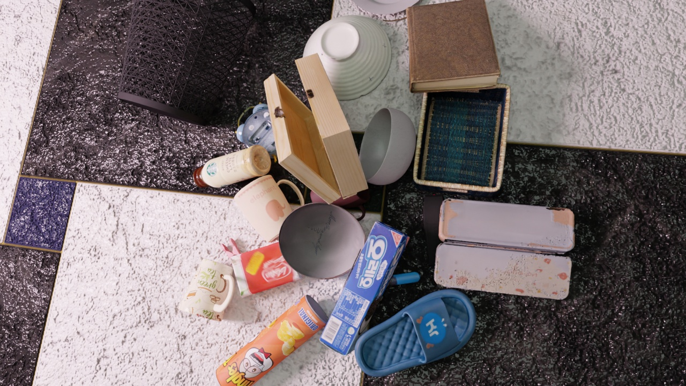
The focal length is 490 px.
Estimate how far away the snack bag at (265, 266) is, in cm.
89.0
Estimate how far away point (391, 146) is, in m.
0.819
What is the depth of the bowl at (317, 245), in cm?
86.3
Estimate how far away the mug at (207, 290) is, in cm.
88.0
